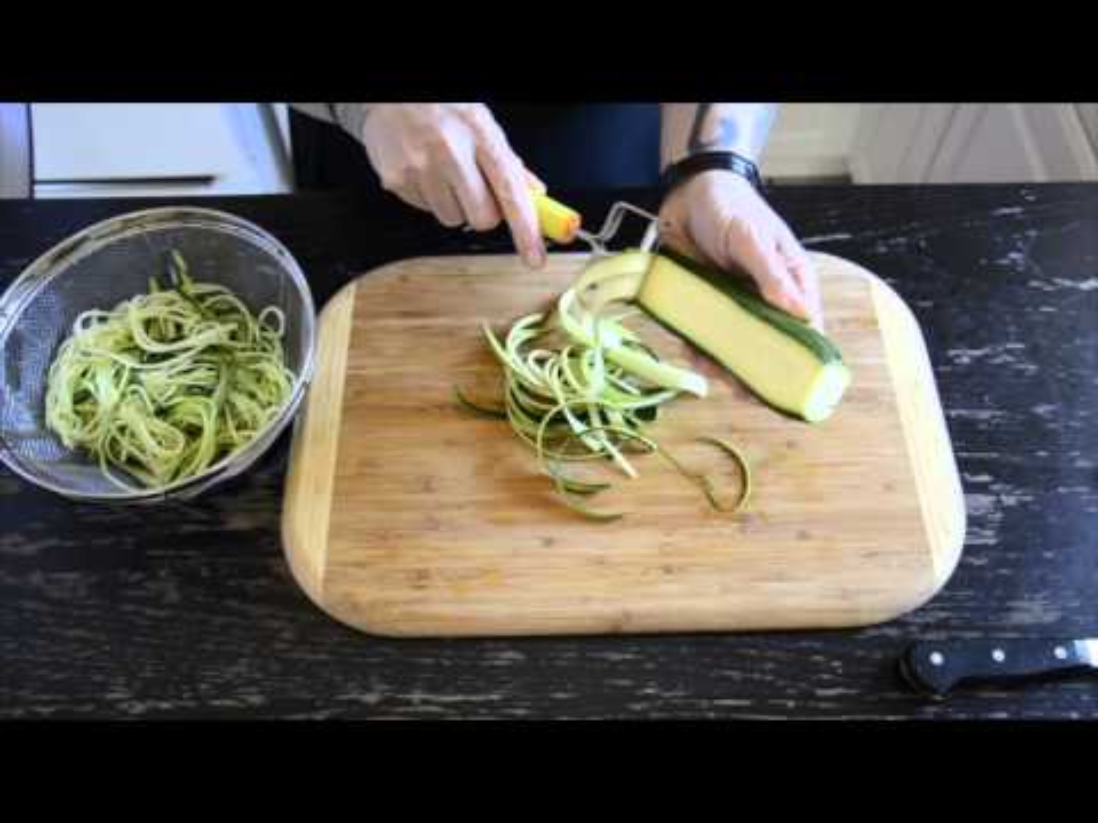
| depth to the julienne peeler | 997 millimeters |
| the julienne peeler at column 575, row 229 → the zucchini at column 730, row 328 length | 120 millimeters |
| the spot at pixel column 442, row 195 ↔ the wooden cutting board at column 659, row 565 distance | 297 millimeters |
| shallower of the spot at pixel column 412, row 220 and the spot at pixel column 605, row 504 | the spot at pixel column 605, row 504 |
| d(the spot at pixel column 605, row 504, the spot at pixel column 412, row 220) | 287 millimeters |
